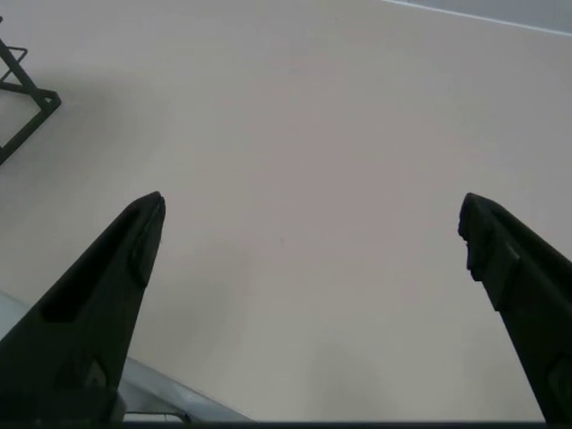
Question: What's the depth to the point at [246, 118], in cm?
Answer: About 34.7 cm.

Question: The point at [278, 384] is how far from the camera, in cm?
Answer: About 22.5 cm.

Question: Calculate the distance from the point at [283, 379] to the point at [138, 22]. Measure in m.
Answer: About 0.430 m.

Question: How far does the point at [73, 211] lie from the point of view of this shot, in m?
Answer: About 0.312 m.

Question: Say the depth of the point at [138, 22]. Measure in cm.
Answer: About 45.4 cm.

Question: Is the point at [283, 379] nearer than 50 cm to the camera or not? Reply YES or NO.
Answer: YES.

